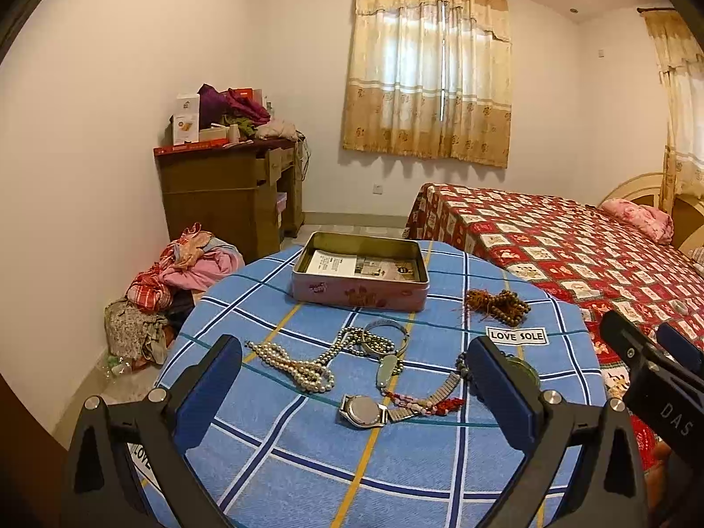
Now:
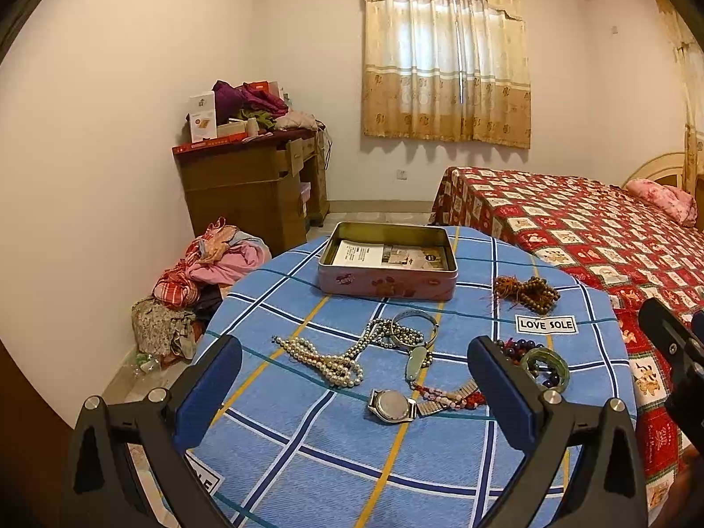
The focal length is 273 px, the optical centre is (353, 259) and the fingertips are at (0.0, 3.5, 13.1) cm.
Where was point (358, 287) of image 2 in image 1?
[330, 296]
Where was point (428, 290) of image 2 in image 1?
[400, 301]
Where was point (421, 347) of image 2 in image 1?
[392, 356]
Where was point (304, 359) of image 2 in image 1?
[276, 363]
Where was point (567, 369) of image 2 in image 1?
[537, 377]
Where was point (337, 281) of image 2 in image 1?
[310, 289]
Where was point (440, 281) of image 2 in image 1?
[412, 292]
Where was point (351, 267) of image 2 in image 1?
[324, 276]
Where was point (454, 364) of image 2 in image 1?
[425, 372]
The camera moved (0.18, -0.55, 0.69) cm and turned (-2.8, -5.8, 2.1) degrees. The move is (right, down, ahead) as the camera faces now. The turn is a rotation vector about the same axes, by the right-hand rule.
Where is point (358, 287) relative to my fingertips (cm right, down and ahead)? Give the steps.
In image 1: (330, 296)
Lens distortion: small
Corrected for the turn = (330, 296) rotated by (2.8, 5.8, -2.1) degrees = (359, 283)
Disparity in y = 283 - 287 = -4 px, too small to triangulate
Estimated depth ≈ 38.1 cm
Right of the camera = (x - centre x) × depth / focal length = (358 - 353) × 38.1 / 273 = 0.7 cm
Down from the camera = (y - centre y) × depth / focal length = (287 - 259) × 38.1 / 273 = 3.9 cm
From the fingertips = (right, down, depth) - fingertips = (0.7, 3.9, 38.1) - (0.0, 3.5, 13.1) = (0.7, 0.4, 25.0) cm
Would the fingertips close on that exact spot? no
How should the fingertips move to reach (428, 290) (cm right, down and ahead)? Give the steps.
In image 1: (400, 301)
Lens distortion: small
Corrected for the turn = (400, 301) rotated by (2.8, 5.8, -2.1) degrees = (430, 286)
Disparity in y = 286 - 290 = -4 px, too small to triangulate
Estimated depth ≈ 36.7 cm
Right of the camera ≈ 10.5 cm
Down from the camera ≈ 4.4 cm
From the fingertips = (right, down, depth) - fingertips = (10.5, 4.4, 36.7) - (0.0, 3.5, 13.1) = (10.5, 0.9, 23.6) cm
Would the fingertips close on that exact spot? no
